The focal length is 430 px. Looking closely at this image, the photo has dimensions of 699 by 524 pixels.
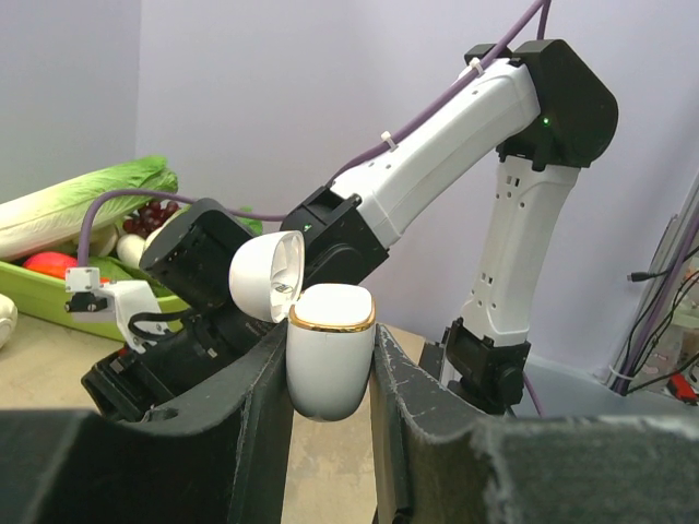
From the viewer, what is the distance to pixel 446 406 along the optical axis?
0.258 ft

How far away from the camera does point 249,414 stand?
76 mm

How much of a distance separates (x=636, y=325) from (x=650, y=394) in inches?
5.57

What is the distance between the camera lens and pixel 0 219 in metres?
0.543

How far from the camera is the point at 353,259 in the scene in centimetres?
31.1

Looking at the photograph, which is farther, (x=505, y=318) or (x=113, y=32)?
(x=113, y=32)

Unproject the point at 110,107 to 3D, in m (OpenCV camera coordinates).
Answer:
(-0.480, -0.309, 0.824)

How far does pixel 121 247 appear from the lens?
2.237ft

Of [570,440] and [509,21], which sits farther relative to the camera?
[509,21]

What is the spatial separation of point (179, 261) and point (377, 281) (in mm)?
583

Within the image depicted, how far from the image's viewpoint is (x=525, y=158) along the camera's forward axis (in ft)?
1.266

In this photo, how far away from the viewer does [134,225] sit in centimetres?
71.0

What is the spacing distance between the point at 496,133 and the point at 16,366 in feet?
1.842

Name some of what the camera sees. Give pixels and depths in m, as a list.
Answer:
- case (330, 366): 0.104 m

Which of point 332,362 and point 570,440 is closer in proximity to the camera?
point 570,440

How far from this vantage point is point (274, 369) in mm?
100

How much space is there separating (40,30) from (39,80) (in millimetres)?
75

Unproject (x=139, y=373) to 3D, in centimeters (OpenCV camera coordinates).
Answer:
(-16.0, 8.0, 31.0)
